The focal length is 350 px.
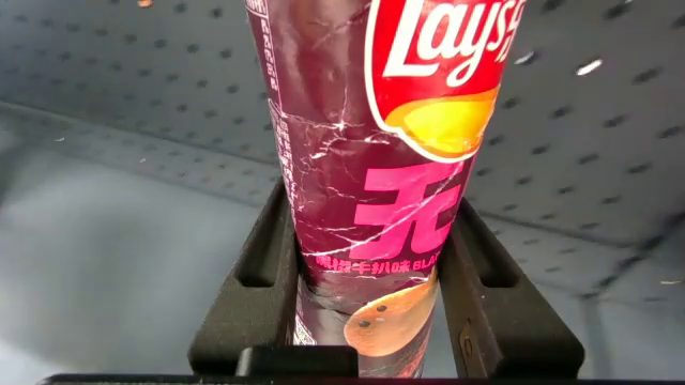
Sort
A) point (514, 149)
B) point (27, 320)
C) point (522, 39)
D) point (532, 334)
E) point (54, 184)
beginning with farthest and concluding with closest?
point (54, 184)
point (27, 320)
point (514, 149)
point (522, 39)
point (532, 334)

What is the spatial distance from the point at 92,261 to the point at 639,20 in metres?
0.394

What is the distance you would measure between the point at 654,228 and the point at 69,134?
49.8cm

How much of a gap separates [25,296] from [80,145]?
0.531 ft

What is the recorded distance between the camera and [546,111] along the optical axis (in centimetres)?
18.1

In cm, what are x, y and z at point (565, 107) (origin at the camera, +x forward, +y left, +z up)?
(17.6, -11.5, 4.3)

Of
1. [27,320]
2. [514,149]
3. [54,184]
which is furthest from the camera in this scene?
[54,184]

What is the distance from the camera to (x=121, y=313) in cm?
26.2

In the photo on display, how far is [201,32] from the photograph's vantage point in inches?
9.01

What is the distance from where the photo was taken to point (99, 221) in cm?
32.8

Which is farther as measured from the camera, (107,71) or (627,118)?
(107,71)

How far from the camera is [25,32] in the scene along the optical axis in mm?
282

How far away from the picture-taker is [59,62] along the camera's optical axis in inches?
11.47

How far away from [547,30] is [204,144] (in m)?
0.256

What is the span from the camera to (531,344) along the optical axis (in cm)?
6.8

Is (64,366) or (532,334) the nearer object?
(532,334)

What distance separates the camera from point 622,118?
171 millimetres

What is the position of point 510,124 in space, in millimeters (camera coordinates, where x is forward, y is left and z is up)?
(192, -94, 37)

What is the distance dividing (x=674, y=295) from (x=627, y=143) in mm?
138

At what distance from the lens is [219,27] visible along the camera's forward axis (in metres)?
0.222

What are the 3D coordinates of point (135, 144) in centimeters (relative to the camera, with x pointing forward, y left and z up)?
(33.0, 19.6, 4.4)

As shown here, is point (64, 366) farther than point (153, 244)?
No

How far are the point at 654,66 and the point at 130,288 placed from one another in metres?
0.358
